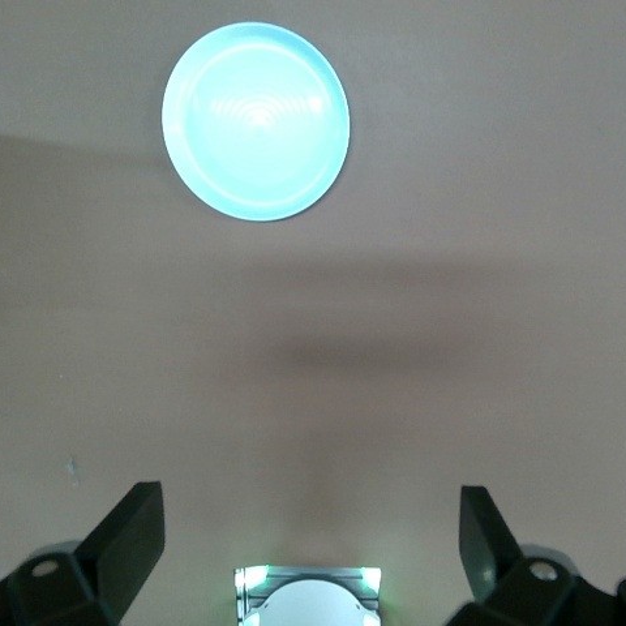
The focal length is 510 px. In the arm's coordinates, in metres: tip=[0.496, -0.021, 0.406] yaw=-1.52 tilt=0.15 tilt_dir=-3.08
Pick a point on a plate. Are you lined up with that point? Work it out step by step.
Plate: pixel (256, 114)
Where the gripper would land: (335, 271)
Offset right in the image ≈ -0.077 m
Offset up in the image ≈ 0.166 m
Image right, in the arm's axes = (cos(yaw), sin(yaw)) = (cos(-1.52), sin(-1.52)) = (0.051, -0.999)
Image up, in the arm's axes = (-sin(yaw), cos(yaw)) = (0.999, 0.051)
Move = offset right × image right + offset up × image up = -0.077 × (0.051, -0.999) + 0.166 × (0.999, 0.051) = (0.162, 0.085) m
Target = tip + move = (0.496, -0.021) + (0.162, 0.085) = (0.658, 0.064) m
Distance to move = √(0.162² + 0.085²) = 0.183 m
Lined up (within 0.02 m)? 0.183 ≥ 0.02, so no
